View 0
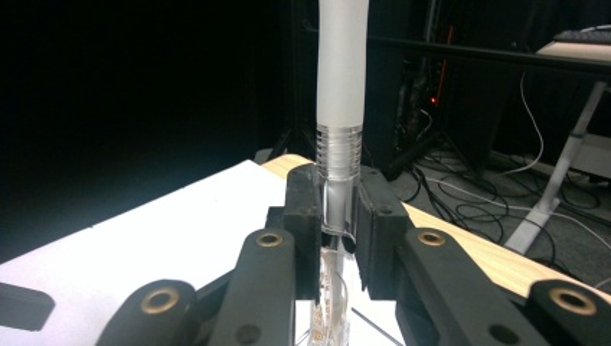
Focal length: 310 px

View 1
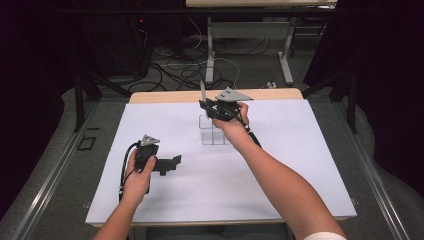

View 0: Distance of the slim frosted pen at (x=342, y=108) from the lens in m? 0.09 m
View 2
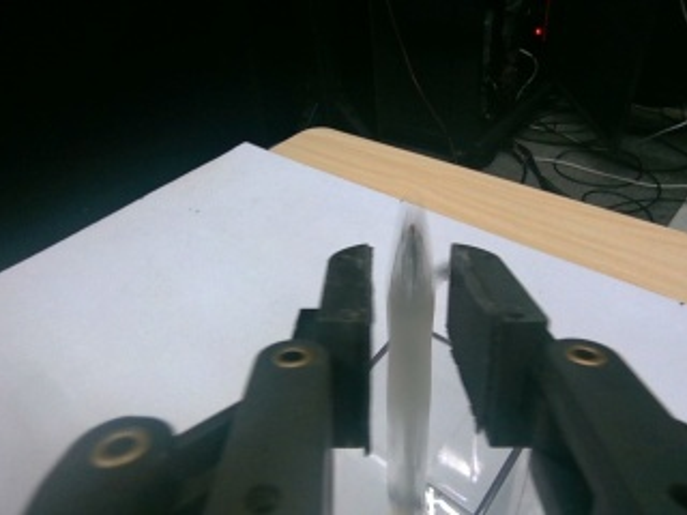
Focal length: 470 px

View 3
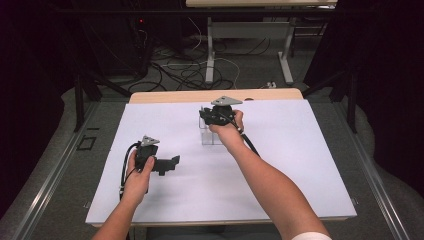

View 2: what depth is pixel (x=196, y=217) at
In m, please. 0.39 m
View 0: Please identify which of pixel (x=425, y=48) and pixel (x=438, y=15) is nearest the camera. Pixel (x=425, y=48)
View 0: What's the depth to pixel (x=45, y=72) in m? 0.61 m
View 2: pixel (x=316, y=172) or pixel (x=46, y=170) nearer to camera Pixel (x=316, y=172)
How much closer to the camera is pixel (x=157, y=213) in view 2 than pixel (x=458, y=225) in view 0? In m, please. 0.87 m
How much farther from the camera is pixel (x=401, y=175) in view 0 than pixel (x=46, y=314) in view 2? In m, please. 1.28 m
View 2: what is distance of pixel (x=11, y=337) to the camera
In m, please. 0.31 m
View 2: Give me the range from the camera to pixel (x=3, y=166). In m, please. 0.70 m
